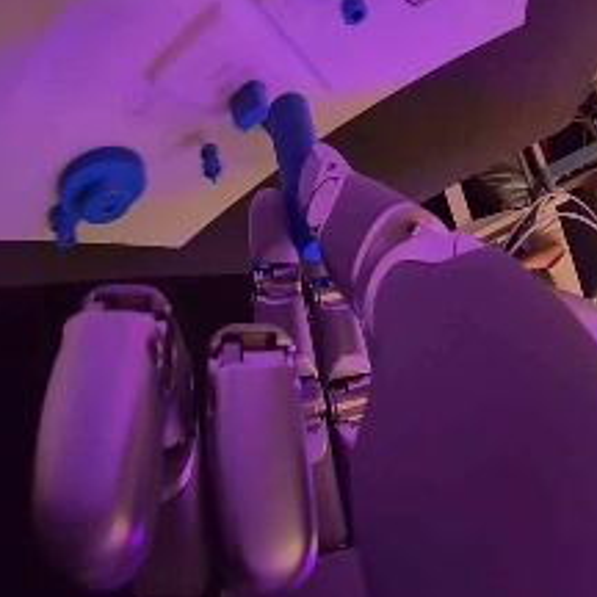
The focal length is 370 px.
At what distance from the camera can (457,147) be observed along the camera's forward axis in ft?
1.537

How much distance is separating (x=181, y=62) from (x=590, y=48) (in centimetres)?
41.4

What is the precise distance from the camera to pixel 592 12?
23.4 cm

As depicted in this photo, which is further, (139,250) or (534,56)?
(139,250)

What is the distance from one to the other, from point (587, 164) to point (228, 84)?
52.95 inches

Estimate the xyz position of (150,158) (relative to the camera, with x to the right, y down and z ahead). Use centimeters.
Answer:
(-10.9, -7.9, 26.0)

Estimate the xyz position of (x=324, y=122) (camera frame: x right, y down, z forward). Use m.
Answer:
(0.018, -0.120, 0.307)

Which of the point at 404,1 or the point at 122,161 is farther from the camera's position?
the point at 122,161

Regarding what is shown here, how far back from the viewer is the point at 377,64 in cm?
25.0

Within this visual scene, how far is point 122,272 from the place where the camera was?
0.423 m

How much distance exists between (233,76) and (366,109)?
0.446ft

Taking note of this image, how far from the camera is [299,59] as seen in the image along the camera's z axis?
0.729 feet

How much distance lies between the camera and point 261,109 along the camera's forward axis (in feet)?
0.725

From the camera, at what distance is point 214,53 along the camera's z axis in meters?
0.196

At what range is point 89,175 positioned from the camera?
0.741ft

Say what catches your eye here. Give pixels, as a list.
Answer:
- peg (288, 131)

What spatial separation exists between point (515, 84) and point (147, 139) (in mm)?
368

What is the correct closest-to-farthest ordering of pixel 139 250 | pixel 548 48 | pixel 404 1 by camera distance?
pixel 404 1
pixel 548 48
pixel 139 250
